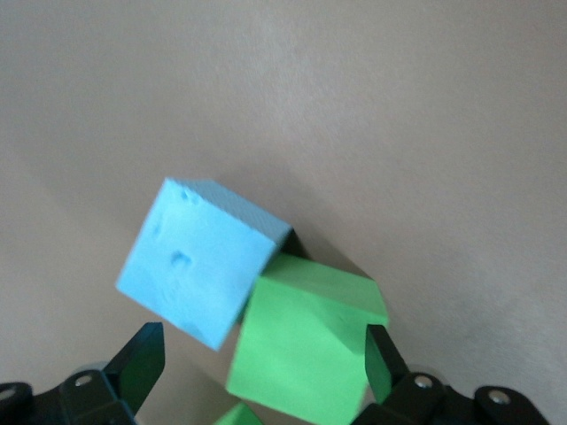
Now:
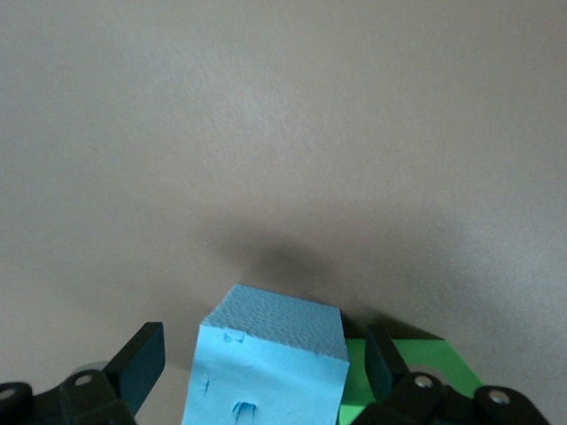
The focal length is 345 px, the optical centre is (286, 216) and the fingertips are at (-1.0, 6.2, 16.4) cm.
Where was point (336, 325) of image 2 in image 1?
[281, 229]
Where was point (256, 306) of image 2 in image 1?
[220, 194]
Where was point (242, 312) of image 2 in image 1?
[205, 191]
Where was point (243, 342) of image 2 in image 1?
[196, 202]
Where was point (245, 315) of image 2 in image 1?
[207, 192]
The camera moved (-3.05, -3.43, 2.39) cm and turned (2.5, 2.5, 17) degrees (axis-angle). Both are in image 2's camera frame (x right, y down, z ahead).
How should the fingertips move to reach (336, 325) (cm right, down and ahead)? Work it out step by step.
In image 1: (281, 229)
Lens distortion: small
Corrected for the turn = (281, 229) rotated by (-2.5, -2.5, -17) degrees = (272, 247)
Parallax in y = 247 - 325 = -78 px
Pixels from centre = 247 - 216 = 31 px
Depth = (focal length · move down - pixels from centre · move ahead) / parallax = (345 · (-3.43) - 31 · 2.39) / (-78) = (-1183.35 - 74.09) / (-78) = -1257.44 / (-78) = 16.1 cm
Right of the camera = (x - centre x) · depth / focal length = (336 - 286) · 16.1 / 345 = 2.3 cm
Down from the camera = (y - centre y) · depth / focal length = (325 - 216) · 16.1 / 345 = 5.1 cm
From the fingertips = (right, down, depth) - fingertips = (2.3, 5.1, 16.1) - (-1.0, 6.2, 16.4) = (3.3, -1.1, -0.3) cm
Would closing now pinch that exact spot? maybe
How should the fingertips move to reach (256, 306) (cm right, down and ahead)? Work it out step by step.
In image 1: (220, 194)
Lens distortion: small
Corrected for the turn = (220, 194) rotated by (-2.5, -2.5, -17) degrees = (203, 231)
Parallax in y = 231 - 306 = -75 px
Pixels from centre = 231 - 216 = 15 px
Depth = (focal length · move down - pixels from centre · move ahead) / parallax = (345 · (-3.43) - 15 · 2.39) / (-75) = (-1183.35 - 35.85) / (-75) = -1219.2 / (-75) = 16.3 cm
Right of the camera = (x - centre x) · depth / focal length = (256 - 286) · 16.3 / 345 = -1.4 cm
Down from the camera = (y - centre y) · depth / focal length = (306 - 216) · 16.3 / 345 = 4.3 cm
From the fingertips = (right, down, depth) - fingertips = (-1.4, 4.3, 16.3) - (-1.0, 6.2, 16.4) = (-0.4, -1.9, -0.1) cm
Would closing now pinch that exact spot? no
